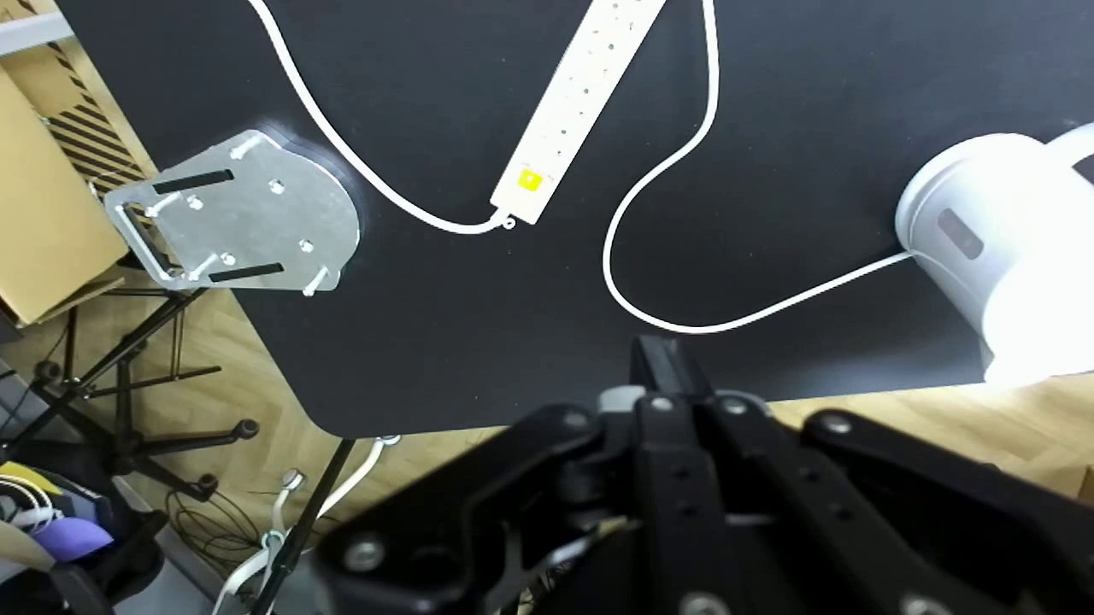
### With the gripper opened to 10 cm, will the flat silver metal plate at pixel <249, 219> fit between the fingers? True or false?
false

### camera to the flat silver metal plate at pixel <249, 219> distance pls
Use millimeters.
688 mm

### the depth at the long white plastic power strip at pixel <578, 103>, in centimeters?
56.2 cm

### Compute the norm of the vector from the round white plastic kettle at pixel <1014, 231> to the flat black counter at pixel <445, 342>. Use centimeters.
57.4 cm

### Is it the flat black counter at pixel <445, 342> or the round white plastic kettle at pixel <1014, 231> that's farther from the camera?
the flat black counter

